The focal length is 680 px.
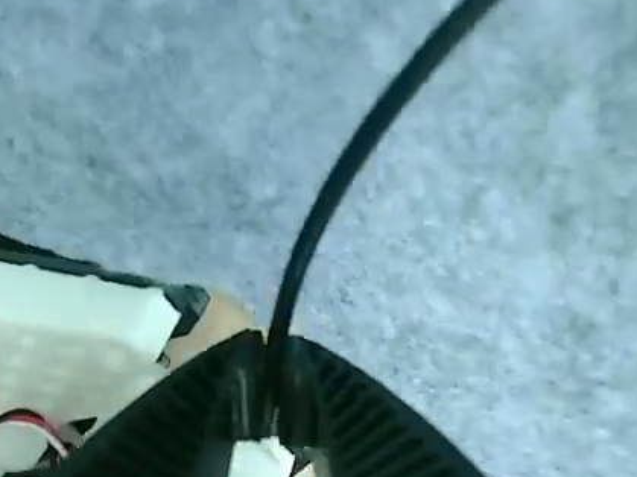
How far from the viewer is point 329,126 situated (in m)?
0.121

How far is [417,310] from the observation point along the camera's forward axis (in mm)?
144

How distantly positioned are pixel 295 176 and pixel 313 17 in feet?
0.103

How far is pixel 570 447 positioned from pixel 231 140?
10.6 centimetres

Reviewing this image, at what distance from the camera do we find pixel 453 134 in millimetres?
117

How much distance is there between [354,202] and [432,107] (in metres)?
0.025

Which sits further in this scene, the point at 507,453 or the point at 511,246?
the point at 507,453

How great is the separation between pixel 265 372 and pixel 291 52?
0.179 ft

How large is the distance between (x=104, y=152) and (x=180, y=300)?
38 millimetres

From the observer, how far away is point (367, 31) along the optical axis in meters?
0.108

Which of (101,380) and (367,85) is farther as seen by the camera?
(101,380)

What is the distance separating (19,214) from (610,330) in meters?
0.127

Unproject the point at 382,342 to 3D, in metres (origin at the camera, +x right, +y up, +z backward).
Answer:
(0.014, -0.023, -0.153)

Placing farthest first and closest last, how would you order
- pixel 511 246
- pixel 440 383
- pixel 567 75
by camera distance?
pixel 440 383
pixel 511 246
pixel 567 75

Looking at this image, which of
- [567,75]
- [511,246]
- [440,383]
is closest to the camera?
[567,75]

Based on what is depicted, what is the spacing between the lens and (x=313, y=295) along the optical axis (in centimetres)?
14.8

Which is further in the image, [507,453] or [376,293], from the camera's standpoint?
[507,453]

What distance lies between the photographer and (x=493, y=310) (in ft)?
0.458

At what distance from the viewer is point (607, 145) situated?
112 mm

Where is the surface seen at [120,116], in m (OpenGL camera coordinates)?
(-0.037, 0.023, -0.129)

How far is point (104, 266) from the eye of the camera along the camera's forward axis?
15.6 centimetres

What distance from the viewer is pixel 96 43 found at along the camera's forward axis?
12.1 centimetres

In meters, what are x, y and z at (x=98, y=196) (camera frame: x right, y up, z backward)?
(-0.046, 0.009, -0.144)
